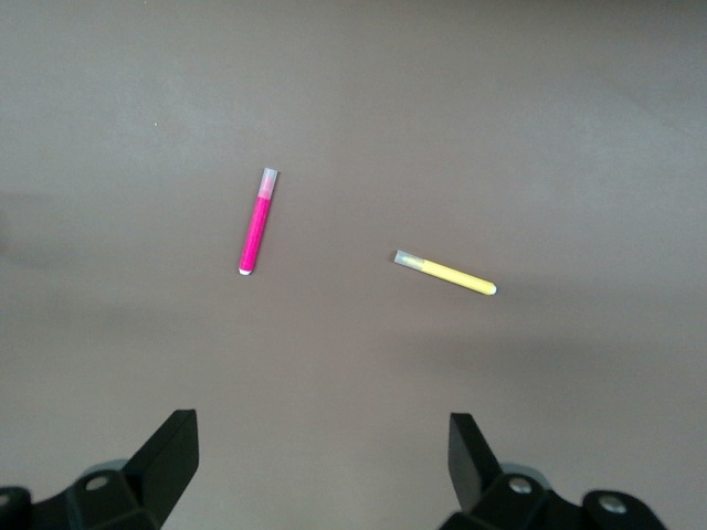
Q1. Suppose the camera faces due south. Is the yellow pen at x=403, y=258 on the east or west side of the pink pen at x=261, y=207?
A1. West

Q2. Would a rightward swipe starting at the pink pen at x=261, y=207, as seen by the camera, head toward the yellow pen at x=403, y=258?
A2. Yes

